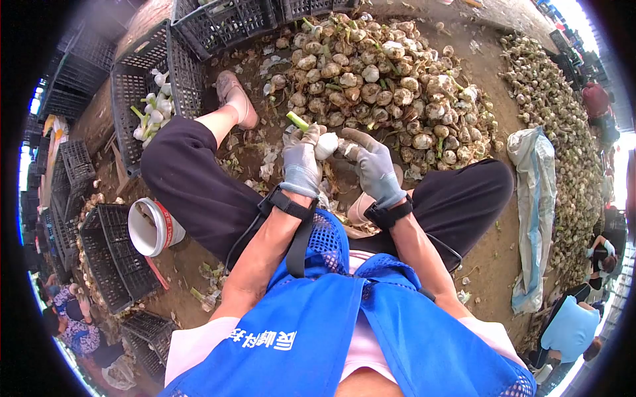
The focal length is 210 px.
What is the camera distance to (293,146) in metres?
0.336

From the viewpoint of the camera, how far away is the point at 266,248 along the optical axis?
296 mm

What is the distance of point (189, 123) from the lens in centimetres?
33.8

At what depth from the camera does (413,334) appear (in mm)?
138

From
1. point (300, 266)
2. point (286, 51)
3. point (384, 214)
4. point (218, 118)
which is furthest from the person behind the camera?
point (286, 51)

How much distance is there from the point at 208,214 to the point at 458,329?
370 millimetres

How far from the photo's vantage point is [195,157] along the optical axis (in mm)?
276

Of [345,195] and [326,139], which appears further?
[345,195]

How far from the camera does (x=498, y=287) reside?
0.689 metres

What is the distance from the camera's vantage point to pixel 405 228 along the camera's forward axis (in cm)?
32.2

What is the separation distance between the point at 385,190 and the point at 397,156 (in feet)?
1.263

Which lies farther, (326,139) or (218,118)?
(218,118)

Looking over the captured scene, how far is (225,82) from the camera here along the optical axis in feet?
1.754

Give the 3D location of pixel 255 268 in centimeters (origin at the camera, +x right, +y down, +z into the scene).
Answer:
(-11.7, 11.2, 28.5)

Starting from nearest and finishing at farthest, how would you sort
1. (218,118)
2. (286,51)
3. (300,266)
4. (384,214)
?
(300,266)
(384,214)
(218,118)
(286,51)

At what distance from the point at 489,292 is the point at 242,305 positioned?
3.404ft

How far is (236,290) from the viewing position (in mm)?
267

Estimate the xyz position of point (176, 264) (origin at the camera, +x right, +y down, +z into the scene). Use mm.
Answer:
(-661, 294, 651)

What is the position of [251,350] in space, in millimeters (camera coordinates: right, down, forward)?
(-72, 139, 135)

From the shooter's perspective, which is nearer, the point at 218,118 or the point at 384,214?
the point at 384,214

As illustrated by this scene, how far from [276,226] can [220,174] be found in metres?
0.135

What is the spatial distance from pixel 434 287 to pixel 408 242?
9.4cm

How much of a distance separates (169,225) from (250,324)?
0.589 metres
